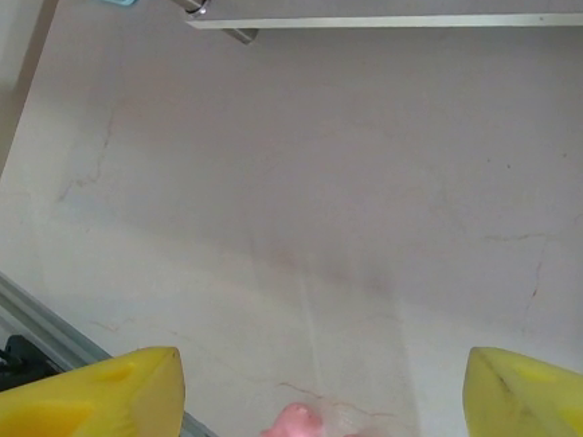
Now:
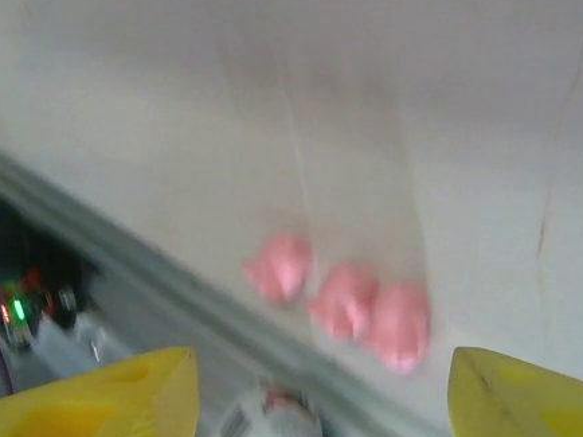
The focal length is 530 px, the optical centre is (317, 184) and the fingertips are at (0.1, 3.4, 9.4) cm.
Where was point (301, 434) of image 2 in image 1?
out of view
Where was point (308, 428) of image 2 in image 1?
out of view
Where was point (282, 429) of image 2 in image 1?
out of view
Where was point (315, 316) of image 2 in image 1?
out of view
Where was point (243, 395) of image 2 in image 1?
out of view
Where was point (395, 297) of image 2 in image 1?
out of view
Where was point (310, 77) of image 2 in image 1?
[321, 263]
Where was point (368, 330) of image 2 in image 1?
out of view
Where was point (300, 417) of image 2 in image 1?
out of view
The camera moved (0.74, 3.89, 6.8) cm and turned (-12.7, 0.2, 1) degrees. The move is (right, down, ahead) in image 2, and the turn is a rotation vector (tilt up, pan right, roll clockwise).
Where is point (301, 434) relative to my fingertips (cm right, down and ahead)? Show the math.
Same point in image 1: out of view, so can't triangulate
Estimated depth ≈ 30.1 cm
Right of the camera = (x − centre x) × depth / focal length = (301 − 317) × 30.1 / 530 = -0.9 cm
Down from the camera = (y − centre y) × depth / focal length = (434 − 184) × 30.1 / 530 = 14.2 cm
From the fingertips = (right, down, depth) − fingertips = (-0.9, 14.2, 30.1) − (0.1, 3.4, 9.4) = (-1.0, 10.8, 20.7) cm
Would the fingertips close on that exact spot? no
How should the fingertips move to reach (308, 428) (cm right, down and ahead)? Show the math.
Same point in image 1: out of view, so can't triangulate
Estimated depth ≈ 30.4 cm
Right of the camera = (x − centre x) × depth / focal length = (308 − 317) × 30.4 / 530 = -0.5 cm
Down from the camera = (y − centre y) × depth / focal length = (428 − 184) × 30.4 / 530 = 14.0 cm
From the fingertips = (right, down, depth) − fingertips = (-0.5, 14.0, 30.4) − (0.1, 3.4, 9.4) = (-0.6, 10.6, 21.0) cm
Would the fingertips close on that exact spot? no
